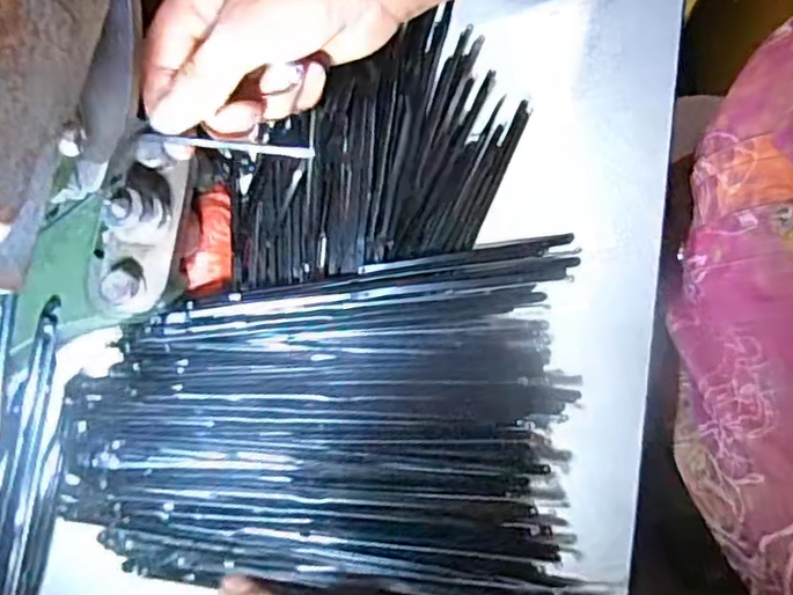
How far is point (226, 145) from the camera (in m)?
0.289
